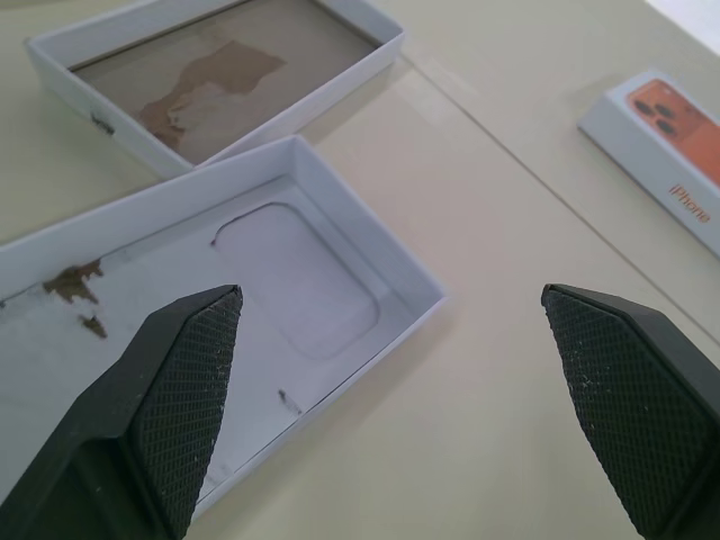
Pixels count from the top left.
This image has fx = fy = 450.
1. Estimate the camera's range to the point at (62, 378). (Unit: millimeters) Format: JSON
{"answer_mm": 166}
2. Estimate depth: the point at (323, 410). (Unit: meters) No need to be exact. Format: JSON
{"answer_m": 0.18}
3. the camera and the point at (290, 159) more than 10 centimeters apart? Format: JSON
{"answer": true}
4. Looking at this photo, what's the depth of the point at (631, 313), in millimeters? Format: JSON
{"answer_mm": 74}
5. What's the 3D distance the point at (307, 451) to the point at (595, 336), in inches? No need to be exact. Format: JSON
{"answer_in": 5}
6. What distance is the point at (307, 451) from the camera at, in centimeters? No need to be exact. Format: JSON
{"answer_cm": 17}
